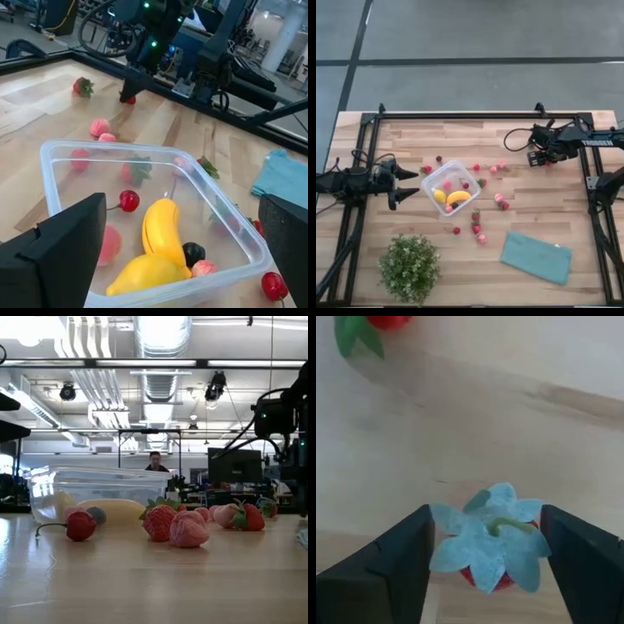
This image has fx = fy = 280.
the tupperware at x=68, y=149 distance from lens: 264 mm
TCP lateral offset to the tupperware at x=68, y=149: left by 97 mm
